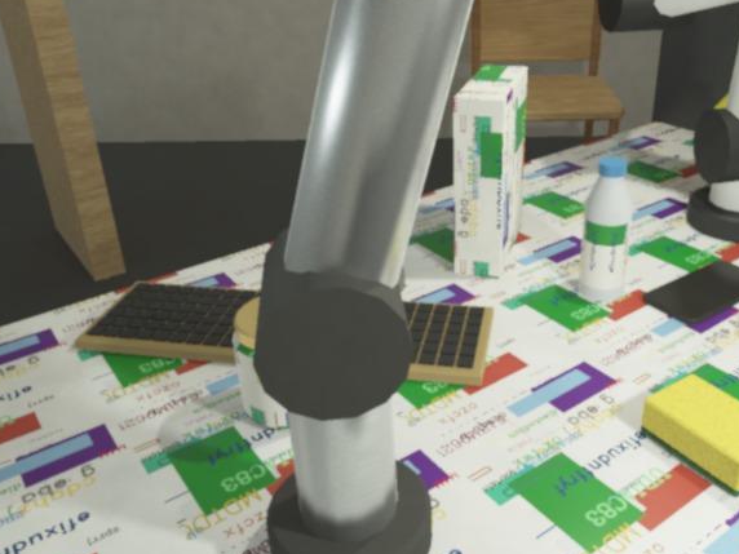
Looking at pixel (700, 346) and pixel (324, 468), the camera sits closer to pixel (324, 468).
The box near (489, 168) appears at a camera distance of 0.840 meters.
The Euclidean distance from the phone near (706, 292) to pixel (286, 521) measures 0.551 meters.
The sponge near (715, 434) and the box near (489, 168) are 0.382 meters apart.
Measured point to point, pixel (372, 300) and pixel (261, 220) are 2.247 meters apart.
